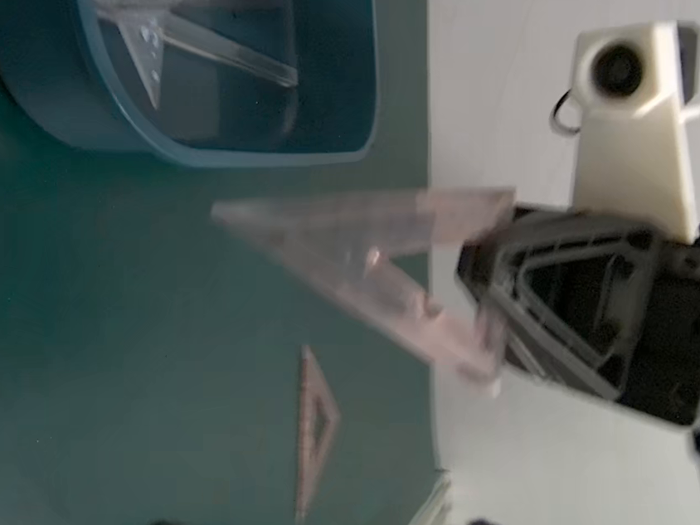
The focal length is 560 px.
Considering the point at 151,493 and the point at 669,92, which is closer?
the point at 669,92

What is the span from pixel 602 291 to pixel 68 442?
0.703ft

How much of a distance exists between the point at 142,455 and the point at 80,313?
0.245 feet

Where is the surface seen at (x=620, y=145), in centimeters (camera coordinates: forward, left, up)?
(21.4, -10.2, 4.2)

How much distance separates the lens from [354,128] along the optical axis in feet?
1.181

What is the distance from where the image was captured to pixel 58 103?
189mm

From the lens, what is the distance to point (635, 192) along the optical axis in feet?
0.705

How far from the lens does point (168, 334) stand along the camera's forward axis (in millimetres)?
277

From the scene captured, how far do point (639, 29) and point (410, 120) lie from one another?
1.490ft

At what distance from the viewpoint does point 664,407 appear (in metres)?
0.199

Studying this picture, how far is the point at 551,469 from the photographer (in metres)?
0.724

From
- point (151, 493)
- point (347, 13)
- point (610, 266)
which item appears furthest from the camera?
point (347, 13)

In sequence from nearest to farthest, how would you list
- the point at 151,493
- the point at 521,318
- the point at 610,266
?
the point at 521,318 < the point at 610,266 < the point at 151,493

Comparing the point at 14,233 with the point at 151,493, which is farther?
the point at 151,493

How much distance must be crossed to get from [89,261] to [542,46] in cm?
63.2

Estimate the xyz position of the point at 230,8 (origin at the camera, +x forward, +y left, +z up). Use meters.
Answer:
(0.319, 0.071, 0.139)

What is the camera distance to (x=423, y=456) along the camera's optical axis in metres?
0.679

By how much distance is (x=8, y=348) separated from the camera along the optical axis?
0.659ft

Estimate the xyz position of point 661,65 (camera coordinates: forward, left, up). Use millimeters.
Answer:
(196, -108, 64)

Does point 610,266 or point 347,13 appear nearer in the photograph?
point 610,266

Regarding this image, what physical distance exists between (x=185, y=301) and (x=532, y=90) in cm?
56.4

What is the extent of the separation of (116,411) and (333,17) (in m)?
0.267

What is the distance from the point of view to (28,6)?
0.565 ft
